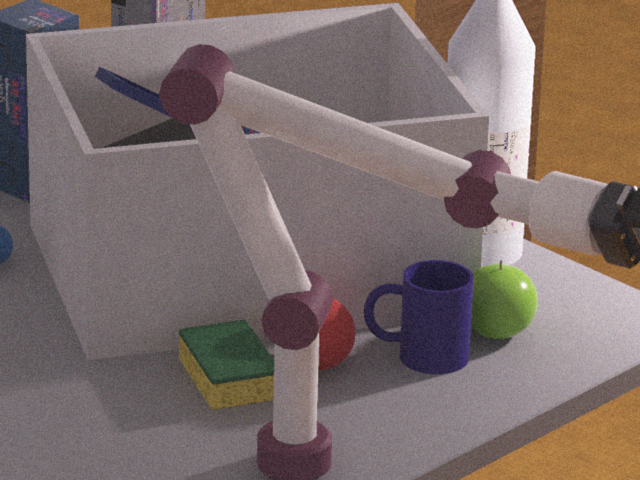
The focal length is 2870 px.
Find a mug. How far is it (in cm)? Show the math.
Location: (430, 316)
Edge pixels: (414, 370), (420, 261)
Apparent size = √((420 − 414)² + (370 − 261)²) = 109 px
Physical size ≈ 10.6 cm
Depth = focal length × physical size ÷ apparent size = 2870 × 10.6 ÷ 109 = 279.1 cm
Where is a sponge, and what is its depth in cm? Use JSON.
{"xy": [227, 364], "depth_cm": 271.9}
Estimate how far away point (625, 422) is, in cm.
425.7
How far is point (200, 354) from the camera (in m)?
2.735
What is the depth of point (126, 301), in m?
2.773
